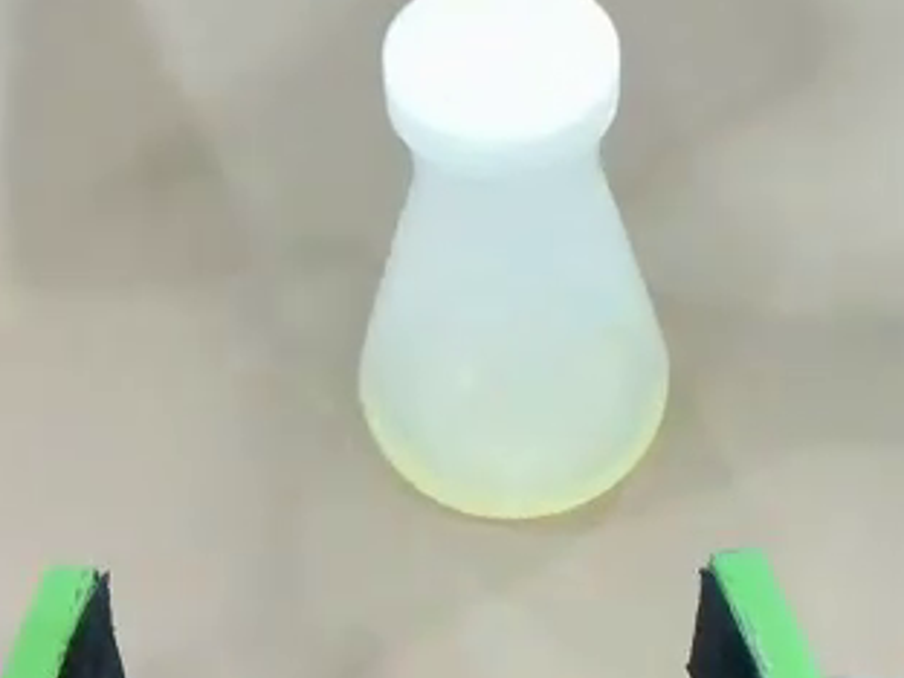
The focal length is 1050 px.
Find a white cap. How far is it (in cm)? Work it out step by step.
Pixel: (502, 59)
Endpoints: (387, 77), (617, 53)
Size in the image = √((617 − 387)² + (77 − 53)²) = 231 px
Physical size ≈ 4.9 cm
Distance = focal length × physical size / size in the image = 1050 × 4.9 / 231 = 22.3 cm
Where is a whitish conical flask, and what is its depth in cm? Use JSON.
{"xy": [514, 349], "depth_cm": 26.9}
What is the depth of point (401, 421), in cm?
32.4
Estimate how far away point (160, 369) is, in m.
0.38
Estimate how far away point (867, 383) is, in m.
0.35
